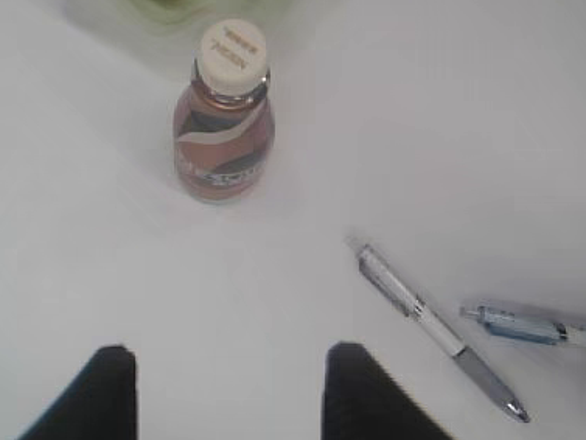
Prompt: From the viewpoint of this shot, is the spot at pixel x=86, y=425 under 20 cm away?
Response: Yes.

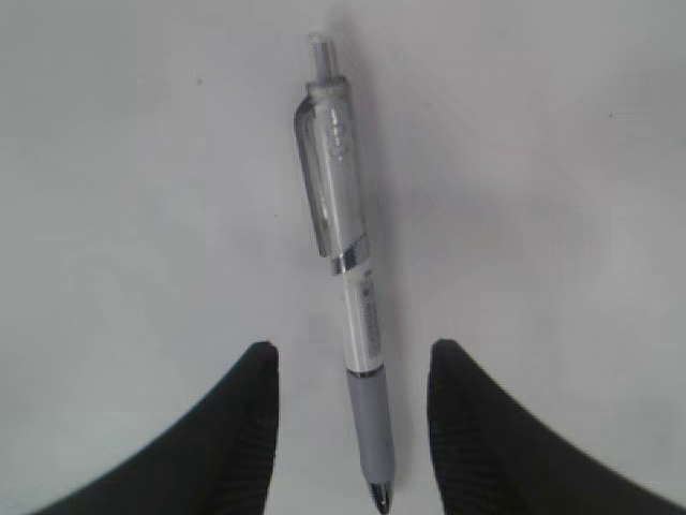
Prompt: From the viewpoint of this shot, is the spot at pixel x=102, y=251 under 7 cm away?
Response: No.

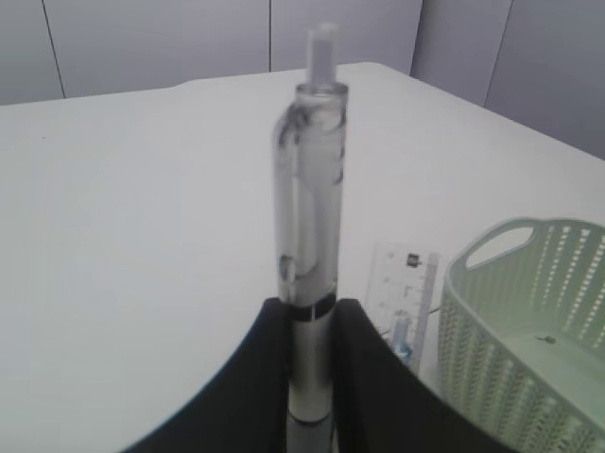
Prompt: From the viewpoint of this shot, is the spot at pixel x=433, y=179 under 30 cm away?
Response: No.

